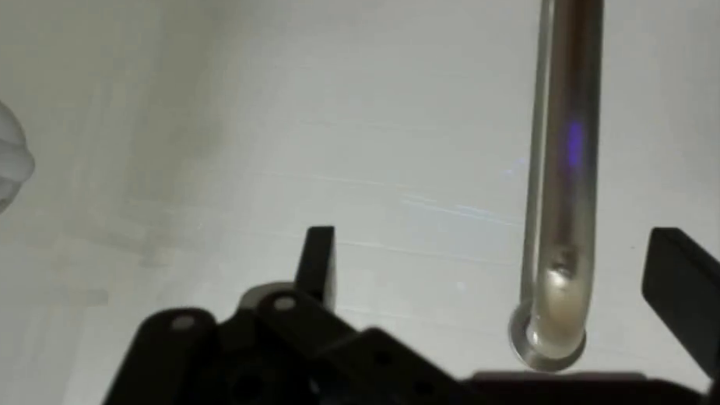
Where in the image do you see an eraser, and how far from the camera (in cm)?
I don't see the eraser anywhere in the frame.
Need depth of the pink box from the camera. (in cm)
This image doesn't seem to have a pink box in it.
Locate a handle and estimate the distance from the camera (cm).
(574, 130), 19.8 centimetres
